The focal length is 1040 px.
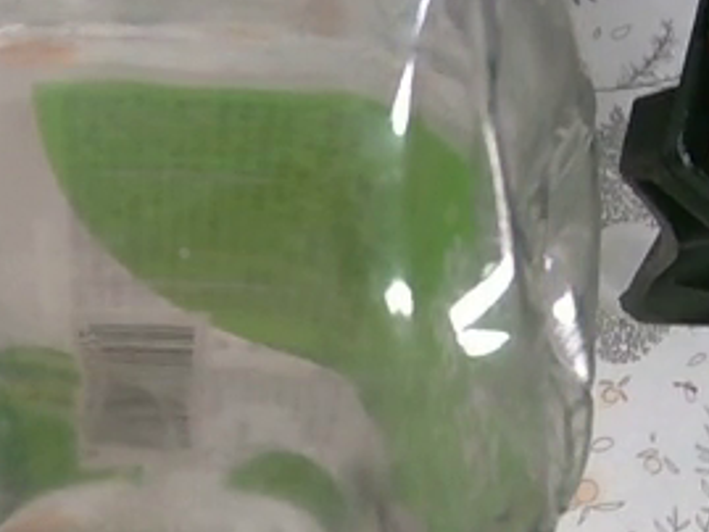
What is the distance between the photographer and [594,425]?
39.1cm

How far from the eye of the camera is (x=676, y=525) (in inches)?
15.29

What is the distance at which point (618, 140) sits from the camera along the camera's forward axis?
414 mm

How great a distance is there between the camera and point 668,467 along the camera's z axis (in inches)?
15.44

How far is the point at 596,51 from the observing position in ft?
1.376

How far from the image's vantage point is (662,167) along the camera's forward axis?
0.245 meters

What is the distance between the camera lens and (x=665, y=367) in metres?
0.400

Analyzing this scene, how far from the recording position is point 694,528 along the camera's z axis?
38.9 cm
